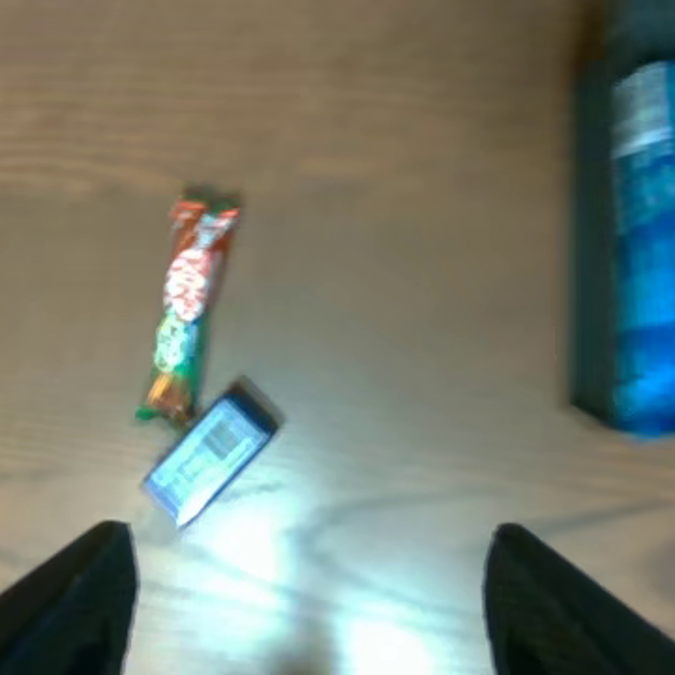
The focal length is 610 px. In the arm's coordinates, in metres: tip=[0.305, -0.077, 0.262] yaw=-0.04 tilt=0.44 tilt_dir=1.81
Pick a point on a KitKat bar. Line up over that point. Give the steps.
KitKat bar: pixel (207, 212)
Spot straight below the gripper: (361, 380)
Gap right in the image: about -0.093 m
Gap up in the image: about 0.100 m
Image right, in the arm's axes = (cos(yaw), sin(yaw)) = (cos(-0.04), sin(-0.04)) = (0.999, -0.040)
Image up, in the arm's axes = (-sin(yaw), cos(yaw)) = (0.040, 0.999)
Move = gap right * image right + gap up * image up = -0.093 * (0.999, -0.040) + 0.100 * (0.040, 0.999) = (-0.089, 0.104) m
Target = tip + move = (0.305, -0.077) + (-0.089, 0.104) = (0.216, 0.027) m
Length of the move = sqrt((-0.089)^2 + 0.104^2) = 0.137 m
Lined up before the move (within 0.02 m)? 0.137 >= 0.02, so no
